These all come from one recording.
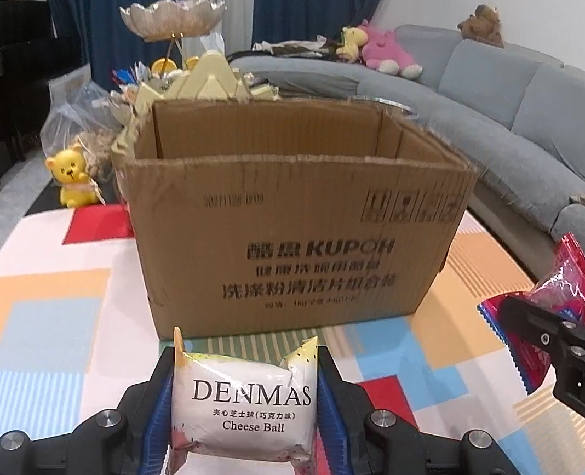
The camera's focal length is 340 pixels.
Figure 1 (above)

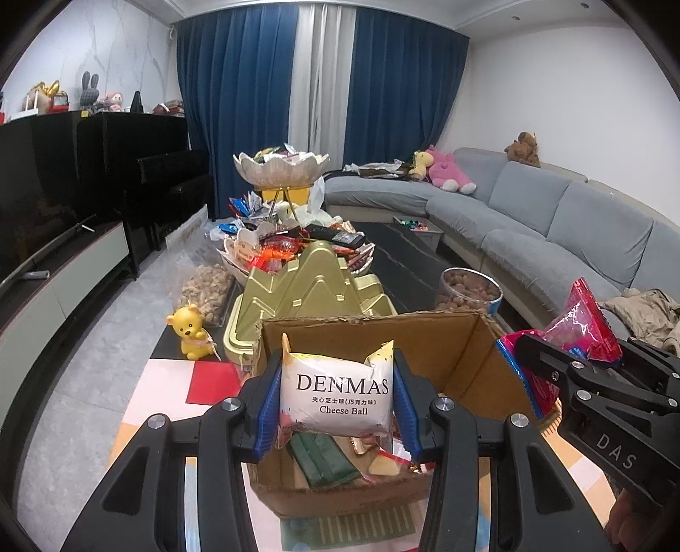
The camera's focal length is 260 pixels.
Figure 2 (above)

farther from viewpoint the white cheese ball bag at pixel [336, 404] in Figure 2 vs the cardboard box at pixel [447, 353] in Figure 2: the cardboard box
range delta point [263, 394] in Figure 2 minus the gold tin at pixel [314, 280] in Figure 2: -18.2cm
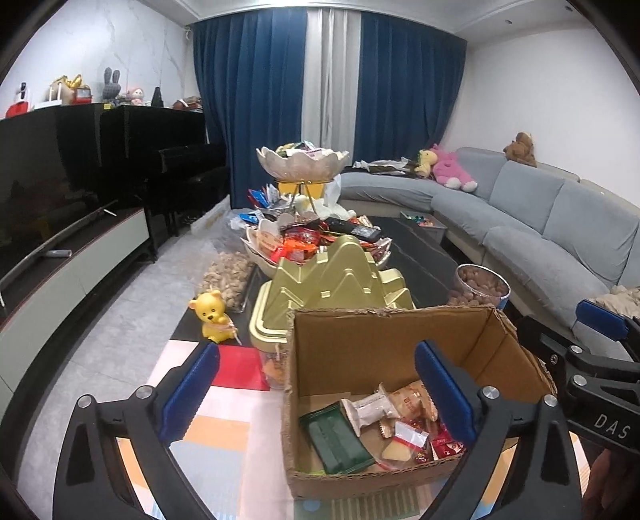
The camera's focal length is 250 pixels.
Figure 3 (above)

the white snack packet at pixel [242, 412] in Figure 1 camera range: 8.3cm
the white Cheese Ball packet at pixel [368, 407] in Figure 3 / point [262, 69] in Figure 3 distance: 271.5cm
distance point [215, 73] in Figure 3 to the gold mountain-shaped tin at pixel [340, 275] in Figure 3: 274.6cm
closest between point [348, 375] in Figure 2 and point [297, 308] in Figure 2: point [348, 375] in Figure 2
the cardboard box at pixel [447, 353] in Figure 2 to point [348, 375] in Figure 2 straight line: 22.5cm
